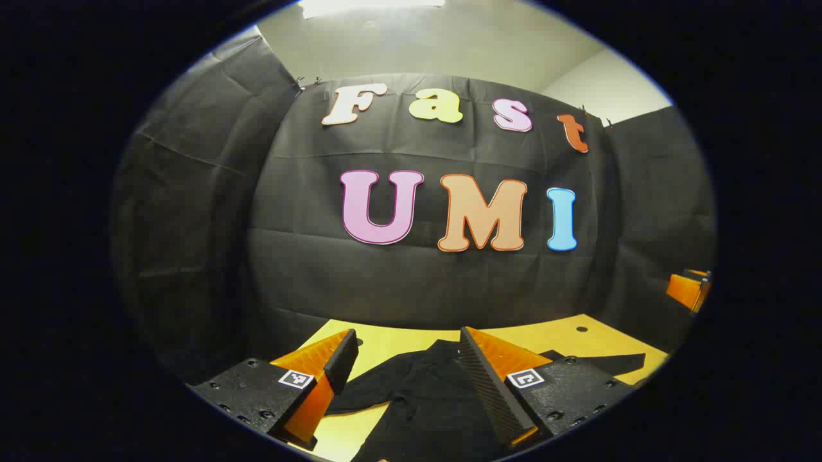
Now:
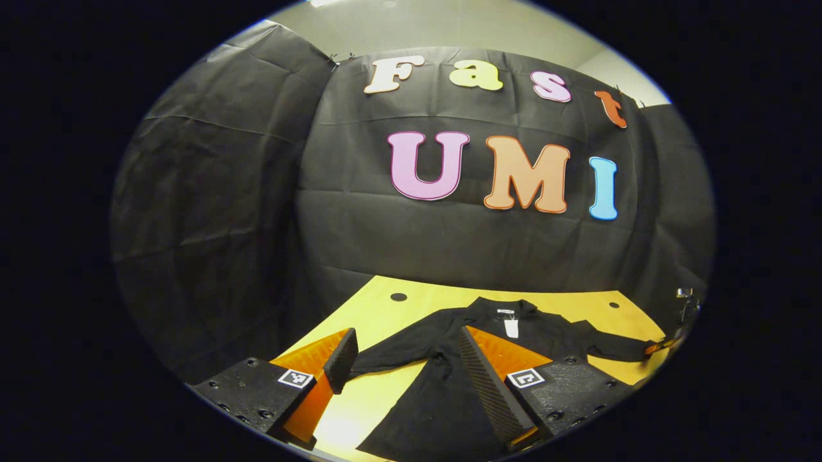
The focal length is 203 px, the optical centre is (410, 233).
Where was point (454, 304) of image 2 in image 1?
[413, 348]
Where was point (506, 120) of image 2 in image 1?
[462, 156]
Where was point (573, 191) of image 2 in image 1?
[530, 226]
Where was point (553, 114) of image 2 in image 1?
[512, 146]
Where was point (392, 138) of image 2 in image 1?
[344, 177]
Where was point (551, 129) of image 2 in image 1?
[509, 163]
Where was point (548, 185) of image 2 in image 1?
[504, 222]
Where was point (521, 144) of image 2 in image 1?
[476, 181]
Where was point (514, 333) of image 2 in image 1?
hidden
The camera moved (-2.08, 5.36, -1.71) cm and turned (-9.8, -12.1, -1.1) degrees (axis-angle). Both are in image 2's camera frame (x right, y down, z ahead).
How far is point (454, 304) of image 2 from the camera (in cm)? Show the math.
Match in image 1: (413, 348)
Lens distortion: too large to triangulate
Depth by eye ≈ 55.8 cm
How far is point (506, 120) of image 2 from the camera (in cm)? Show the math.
Match in image 1: (462, 156)
Lens distortion: too large to triangulate
Depth by eye ≈ 58.8 cm
